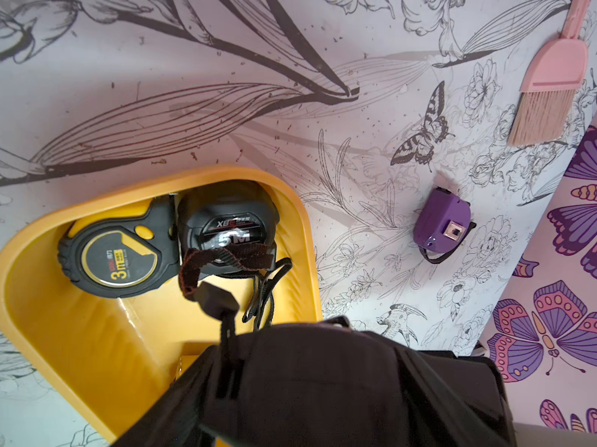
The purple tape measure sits 0.29m from the camera.
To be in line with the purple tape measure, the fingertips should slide 0.15m to the right.
